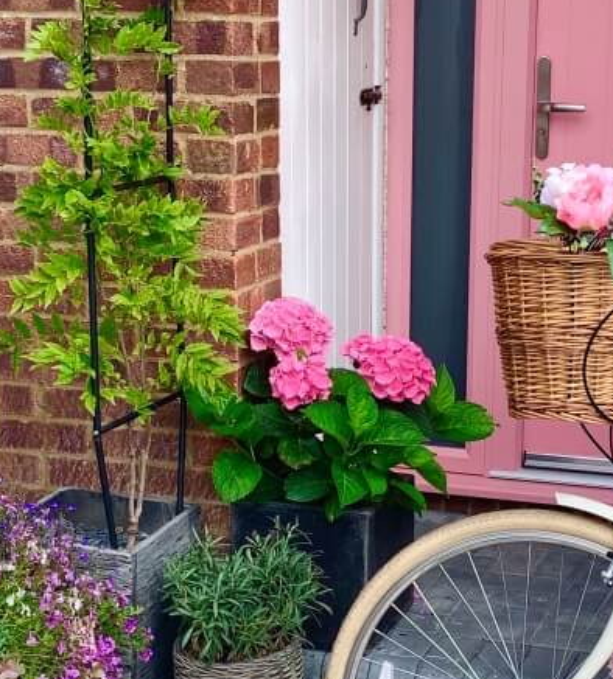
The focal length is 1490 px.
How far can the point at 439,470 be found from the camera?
11.1 ft

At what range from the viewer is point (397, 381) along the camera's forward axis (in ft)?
11.0

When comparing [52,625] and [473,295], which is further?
[473,295]

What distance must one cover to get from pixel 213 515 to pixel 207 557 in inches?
11.5

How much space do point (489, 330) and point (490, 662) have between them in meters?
1.01

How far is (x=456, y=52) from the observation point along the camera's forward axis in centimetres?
397

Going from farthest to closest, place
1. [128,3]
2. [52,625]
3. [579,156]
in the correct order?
[579,156] → [128,3] → [52,625]

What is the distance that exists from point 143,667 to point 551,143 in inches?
68.0

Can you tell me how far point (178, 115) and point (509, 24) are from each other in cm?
112

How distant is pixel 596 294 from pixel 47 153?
1619 millimetres

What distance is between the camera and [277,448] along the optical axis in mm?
3361

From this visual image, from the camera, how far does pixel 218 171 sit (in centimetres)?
330

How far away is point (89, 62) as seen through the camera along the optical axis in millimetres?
3057

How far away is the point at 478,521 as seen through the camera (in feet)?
8.11

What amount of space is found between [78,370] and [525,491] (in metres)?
1.45

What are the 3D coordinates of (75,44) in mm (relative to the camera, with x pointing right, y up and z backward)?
(-495, 636, -3224)

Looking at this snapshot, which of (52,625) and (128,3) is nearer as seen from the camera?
(52,625)

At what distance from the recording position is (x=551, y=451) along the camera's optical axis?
13.4ft

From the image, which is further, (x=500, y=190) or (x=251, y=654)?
(x=500, y=190)

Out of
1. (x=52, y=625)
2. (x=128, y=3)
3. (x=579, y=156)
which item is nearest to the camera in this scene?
(x=52, y=625)

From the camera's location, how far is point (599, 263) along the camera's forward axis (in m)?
2.27

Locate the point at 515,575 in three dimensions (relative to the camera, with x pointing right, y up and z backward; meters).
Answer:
(0.55, -0.62, -3.90)

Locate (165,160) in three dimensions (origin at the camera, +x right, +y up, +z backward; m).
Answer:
(-0.31, 0.39, -3.26)
